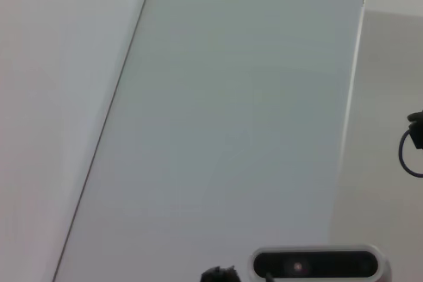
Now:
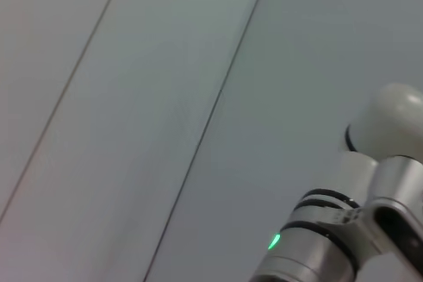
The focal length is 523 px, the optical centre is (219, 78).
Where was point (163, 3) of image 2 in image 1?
[23, 30]
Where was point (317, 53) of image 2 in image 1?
[209, 76]
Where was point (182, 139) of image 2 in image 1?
[60, 191]
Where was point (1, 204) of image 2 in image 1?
out of view
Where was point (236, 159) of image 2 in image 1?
[127, 205]
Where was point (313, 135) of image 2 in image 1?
[212, 168]
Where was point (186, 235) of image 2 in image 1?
out of view
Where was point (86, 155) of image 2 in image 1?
out of view
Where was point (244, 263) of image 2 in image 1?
out of view
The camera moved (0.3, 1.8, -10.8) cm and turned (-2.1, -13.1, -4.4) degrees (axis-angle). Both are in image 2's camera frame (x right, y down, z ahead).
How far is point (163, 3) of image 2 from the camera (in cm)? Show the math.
Same point in image 1: (23, 30)
Lens distortion: small
With the camera's turn undone = (23, 30) rotated by (2.1, 13.1, 4.4) degrees = (155, 4)
Shift in x = 155 - 163 = -8 px, too small to triangulate
Estimated depth ≈ 79.0 cm
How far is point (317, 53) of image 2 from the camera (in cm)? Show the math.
Same point in image 1: (209, 76)
Lens distortion: small
With the camera's turn undone = (209, 76) rotated by (2.1, 13.1, 4.4) degrees = (331, 60)
Shift in x = 331 - 317 = 14 px
Pixels from centre = 331 - 219 = 112 px
Depth = (focal length · move right - pixels from centre · move ahead) / shift = (523 · 0.3 - 112 · (-10.8)) / 14 = (156.9 - (-1209.6)) / 14 = 1366.5 / 14 = 97.6 cm
